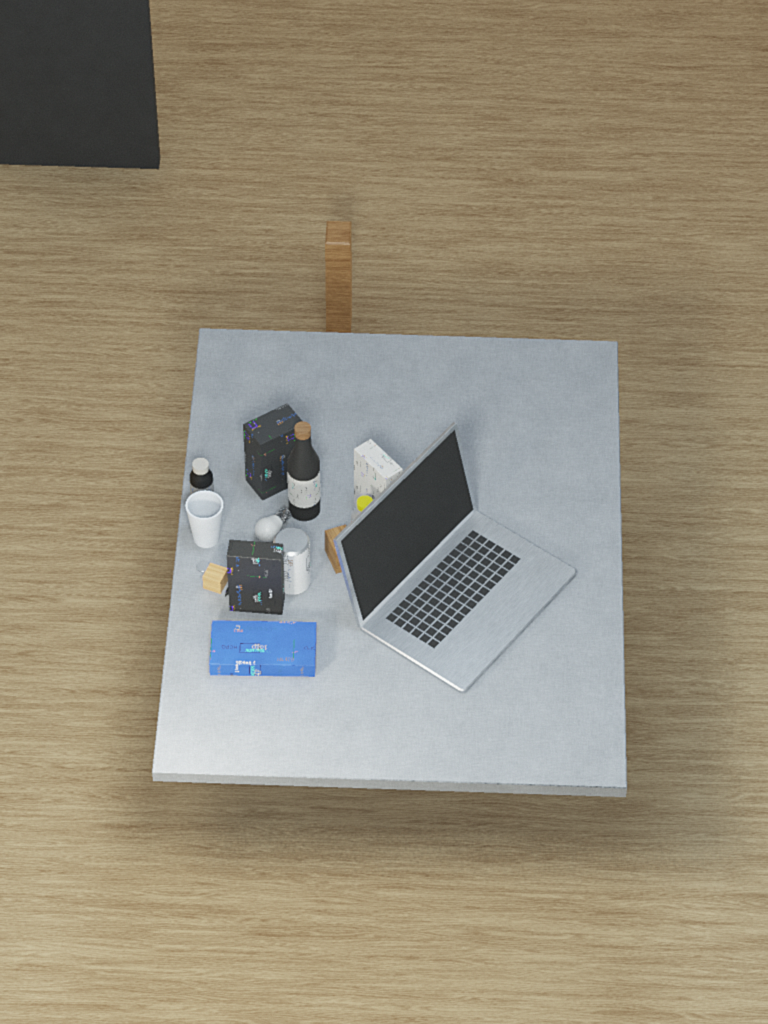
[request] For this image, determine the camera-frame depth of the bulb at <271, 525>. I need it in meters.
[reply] 5.34 metres
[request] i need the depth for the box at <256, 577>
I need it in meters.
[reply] 5.19 metres
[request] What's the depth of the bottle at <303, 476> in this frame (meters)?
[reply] 5.31 metres
